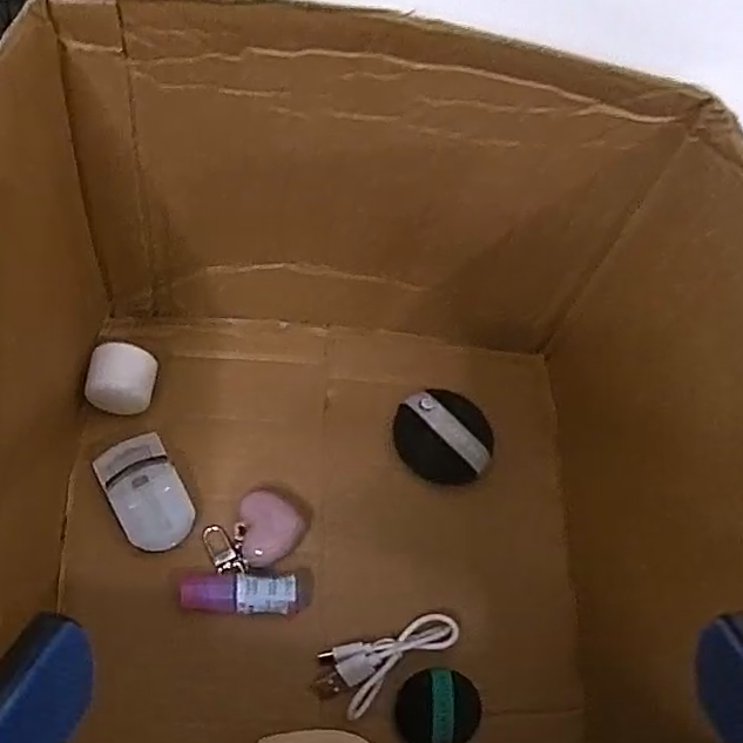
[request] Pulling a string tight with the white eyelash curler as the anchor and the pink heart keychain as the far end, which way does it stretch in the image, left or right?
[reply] right
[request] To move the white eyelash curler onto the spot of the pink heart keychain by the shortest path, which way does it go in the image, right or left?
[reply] right
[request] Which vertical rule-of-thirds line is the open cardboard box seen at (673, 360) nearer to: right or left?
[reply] right
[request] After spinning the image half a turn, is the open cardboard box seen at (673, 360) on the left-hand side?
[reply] yes
